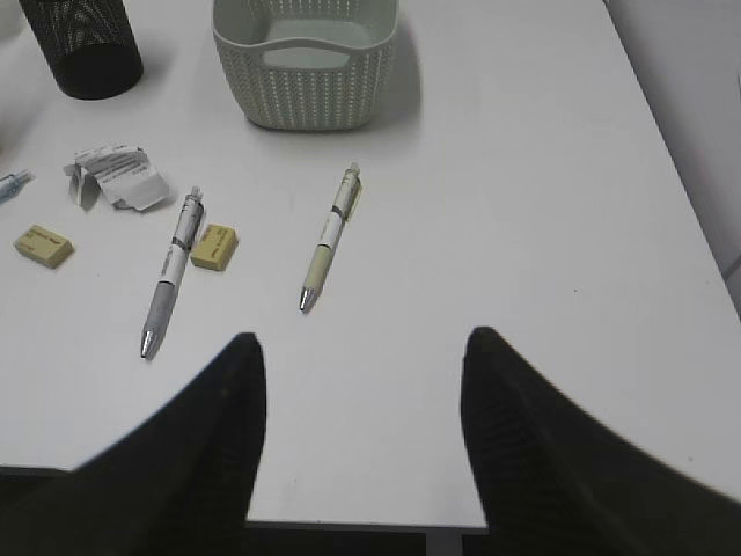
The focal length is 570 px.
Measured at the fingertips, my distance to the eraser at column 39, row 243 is thirty-six centimetres.
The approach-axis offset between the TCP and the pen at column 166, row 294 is twenty-four centimetres.
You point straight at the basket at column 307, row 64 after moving four centimetres left and two centimetres up.
